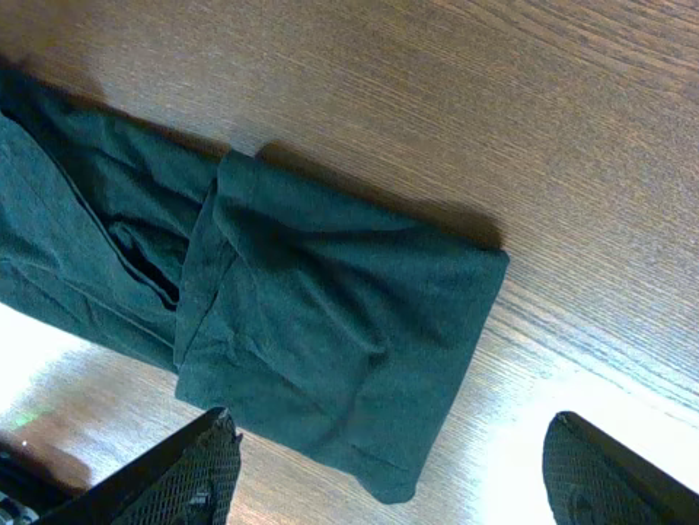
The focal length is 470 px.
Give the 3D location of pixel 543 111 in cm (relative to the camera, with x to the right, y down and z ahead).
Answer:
(11.6, -9.0, 27.1)

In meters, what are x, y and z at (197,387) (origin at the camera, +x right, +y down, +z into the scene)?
(-0.110, 0.091, 0.355)

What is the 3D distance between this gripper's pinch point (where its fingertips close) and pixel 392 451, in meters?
0.241

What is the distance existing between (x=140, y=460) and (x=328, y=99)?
272mm

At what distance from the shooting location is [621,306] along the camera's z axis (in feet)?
0.912

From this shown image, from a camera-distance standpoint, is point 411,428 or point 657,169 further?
point 411,428

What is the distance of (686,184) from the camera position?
254mm

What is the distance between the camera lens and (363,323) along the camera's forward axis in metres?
0.305

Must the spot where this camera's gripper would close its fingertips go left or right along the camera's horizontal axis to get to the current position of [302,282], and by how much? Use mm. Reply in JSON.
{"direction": "left", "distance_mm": 38}

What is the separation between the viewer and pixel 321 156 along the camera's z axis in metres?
0.317

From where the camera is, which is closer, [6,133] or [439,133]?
[439,133]

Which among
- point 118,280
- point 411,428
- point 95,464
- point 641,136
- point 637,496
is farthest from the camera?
point 95,464

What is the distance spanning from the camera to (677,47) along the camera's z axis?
245mm

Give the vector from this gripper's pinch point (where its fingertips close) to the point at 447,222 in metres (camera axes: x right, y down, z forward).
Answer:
(0.055, -0.060, 0.205)

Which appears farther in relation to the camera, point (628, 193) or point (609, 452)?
point (628, 193)

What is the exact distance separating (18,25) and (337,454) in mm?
387

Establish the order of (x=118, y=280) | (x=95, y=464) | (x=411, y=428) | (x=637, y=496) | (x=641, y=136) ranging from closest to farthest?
(x=637, y=496) < (x=641, y=136) < (x=411, y=428) < (x=118, y=280) < (x=95, y=464)

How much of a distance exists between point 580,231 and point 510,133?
0.073m

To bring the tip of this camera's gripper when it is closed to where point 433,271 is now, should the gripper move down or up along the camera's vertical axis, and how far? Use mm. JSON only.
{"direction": "up", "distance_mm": 29}

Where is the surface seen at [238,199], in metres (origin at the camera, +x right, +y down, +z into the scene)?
(-0.072, -0.042, 0.318)

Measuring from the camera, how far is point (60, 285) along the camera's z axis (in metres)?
0.397

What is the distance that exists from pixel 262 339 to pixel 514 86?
23.1cm

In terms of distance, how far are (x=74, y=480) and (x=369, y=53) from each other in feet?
1.473

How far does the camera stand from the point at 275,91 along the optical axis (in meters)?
0.317

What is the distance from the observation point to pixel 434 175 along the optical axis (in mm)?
297

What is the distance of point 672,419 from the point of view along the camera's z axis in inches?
11.12

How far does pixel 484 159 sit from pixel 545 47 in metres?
0.072
